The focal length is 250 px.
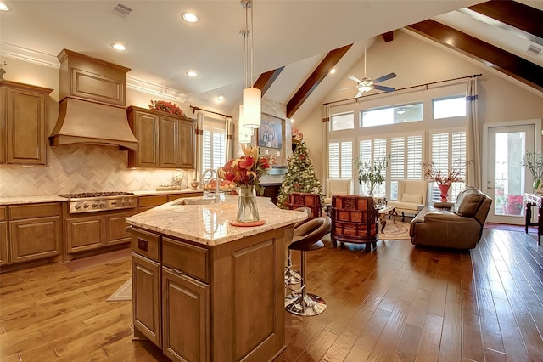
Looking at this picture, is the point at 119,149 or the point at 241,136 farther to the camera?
the point at 119,149

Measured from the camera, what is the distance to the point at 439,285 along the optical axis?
2859 mm

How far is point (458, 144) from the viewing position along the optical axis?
259 inches

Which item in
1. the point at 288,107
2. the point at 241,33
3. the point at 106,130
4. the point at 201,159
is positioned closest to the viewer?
the point at 241,33

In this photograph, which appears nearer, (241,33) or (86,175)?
(241,33)

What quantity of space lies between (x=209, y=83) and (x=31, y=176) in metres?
3.20

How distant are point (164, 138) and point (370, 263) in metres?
4.25

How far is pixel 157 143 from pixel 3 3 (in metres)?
2.50

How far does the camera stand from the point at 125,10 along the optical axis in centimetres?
274

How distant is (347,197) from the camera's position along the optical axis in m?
4.22

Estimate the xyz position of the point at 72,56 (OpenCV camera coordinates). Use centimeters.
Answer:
(-292, -182, 367)

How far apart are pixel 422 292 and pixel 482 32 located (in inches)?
217

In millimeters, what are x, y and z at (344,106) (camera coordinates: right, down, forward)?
(2462, -2490, 8391)

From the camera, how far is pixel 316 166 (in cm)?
905

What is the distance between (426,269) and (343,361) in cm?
223

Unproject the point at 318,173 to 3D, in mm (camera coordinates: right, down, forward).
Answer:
(1690, -259, 8977)

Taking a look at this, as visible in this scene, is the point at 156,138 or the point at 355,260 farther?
the point at 156,138

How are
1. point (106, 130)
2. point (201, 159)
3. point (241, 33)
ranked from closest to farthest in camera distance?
1. point (241, 33)
2. point (106, 130)
3. point (201, 159)

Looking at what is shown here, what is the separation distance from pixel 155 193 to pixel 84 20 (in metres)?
2.60

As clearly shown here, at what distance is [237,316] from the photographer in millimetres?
1487

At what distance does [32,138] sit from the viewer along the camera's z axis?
3.51 metres

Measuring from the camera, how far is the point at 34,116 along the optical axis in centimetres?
351

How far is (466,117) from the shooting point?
638 centimetres
